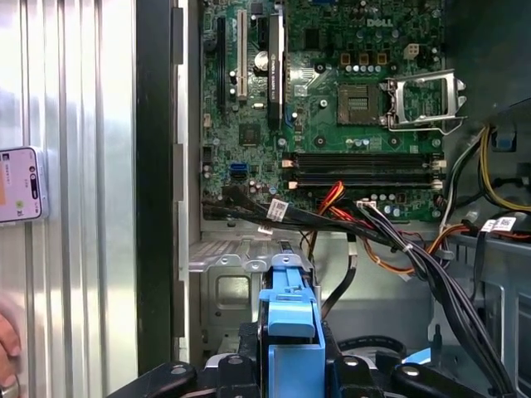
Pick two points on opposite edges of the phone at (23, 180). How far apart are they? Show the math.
Physical size ≈ 7.7 cm
Opposite edges: (23, 147), (23, 220)
Size in pixels = 220 − 147 = 73 px
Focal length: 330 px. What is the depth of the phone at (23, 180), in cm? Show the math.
Depth = focal length × physical size / size in pixels = 330 × 7.7 / 73 = 34.8 cm
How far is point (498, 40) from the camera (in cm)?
26.3
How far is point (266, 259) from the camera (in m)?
0.20
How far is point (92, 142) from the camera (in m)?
0.35
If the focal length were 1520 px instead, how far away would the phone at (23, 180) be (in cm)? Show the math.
Depth = focal length × physical size / size in pixels = 1520 × 7.7 / 73 = 160.3 cm
